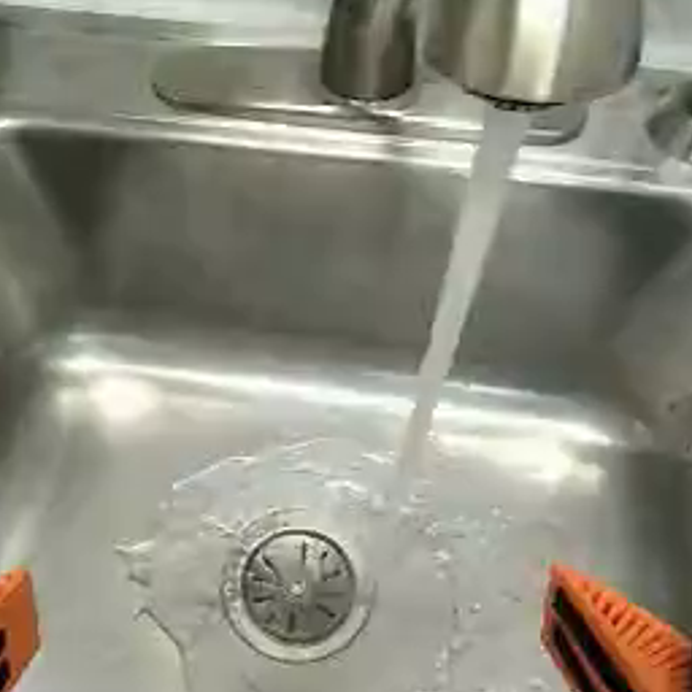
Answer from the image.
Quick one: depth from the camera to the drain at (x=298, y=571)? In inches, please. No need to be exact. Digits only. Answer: 19
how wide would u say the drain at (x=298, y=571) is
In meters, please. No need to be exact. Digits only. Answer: 0.09
